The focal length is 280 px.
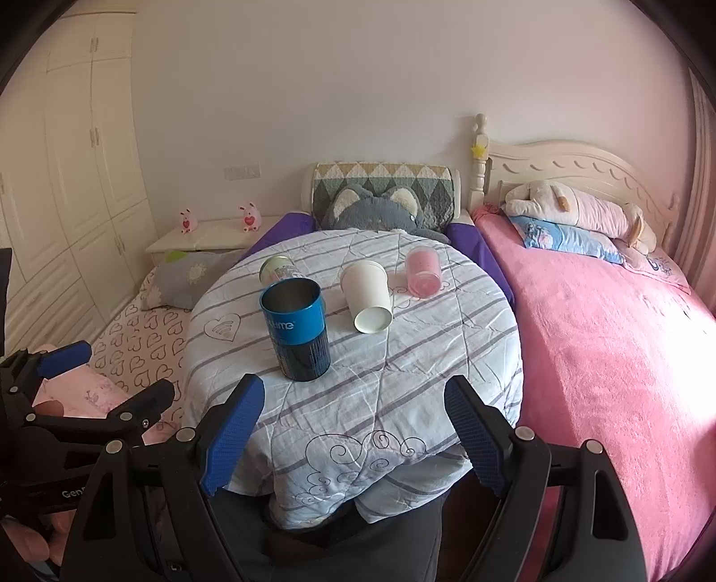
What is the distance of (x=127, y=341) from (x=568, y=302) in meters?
1.775

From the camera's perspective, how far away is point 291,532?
361mm

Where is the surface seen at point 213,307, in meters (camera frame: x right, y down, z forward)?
(-0.245, 0.002, 0.446)

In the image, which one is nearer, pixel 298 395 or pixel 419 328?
pixel 298 395

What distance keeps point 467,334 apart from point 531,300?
1.561 ft

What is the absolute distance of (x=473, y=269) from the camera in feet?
1.718

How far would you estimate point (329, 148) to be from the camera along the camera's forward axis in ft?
4.218

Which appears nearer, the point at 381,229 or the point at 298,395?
the point at 298,395

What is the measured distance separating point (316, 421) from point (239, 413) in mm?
204

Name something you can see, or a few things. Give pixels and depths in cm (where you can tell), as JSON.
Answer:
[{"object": "pink bed", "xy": [627, 336]}, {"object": "pink cup", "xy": [423, 267], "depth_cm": 42.8}, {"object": "grey plush cat", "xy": [376, 211], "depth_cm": 109.6}, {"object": "white paper cup", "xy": [367, 296], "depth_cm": 37.4}]

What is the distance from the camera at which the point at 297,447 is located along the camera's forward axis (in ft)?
0.857

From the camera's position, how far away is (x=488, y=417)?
0.271 ft

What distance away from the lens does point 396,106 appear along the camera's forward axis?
1091 mm

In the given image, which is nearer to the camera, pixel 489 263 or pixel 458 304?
pixel 458 304

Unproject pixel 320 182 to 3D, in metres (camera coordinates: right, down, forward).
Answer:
(-0.155, -0.592, 1.223)

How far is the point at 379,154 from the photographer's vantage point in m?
1.264

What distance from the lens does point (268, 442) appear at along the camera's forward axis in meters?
0.267

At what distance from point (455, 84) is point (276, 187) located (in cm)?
114.0
